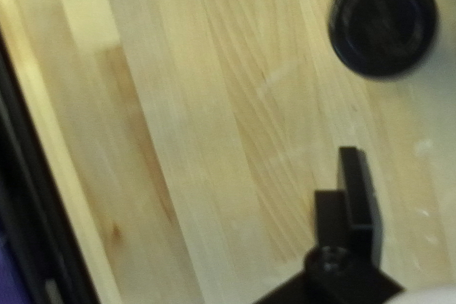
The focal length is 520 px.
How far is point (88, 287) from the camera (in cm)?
36.1
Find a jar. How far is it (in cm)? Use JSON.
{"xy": [383, 24], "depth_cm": 20.7}
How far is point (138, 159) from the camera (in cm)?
33.7
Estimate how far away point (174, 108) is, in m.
0.33
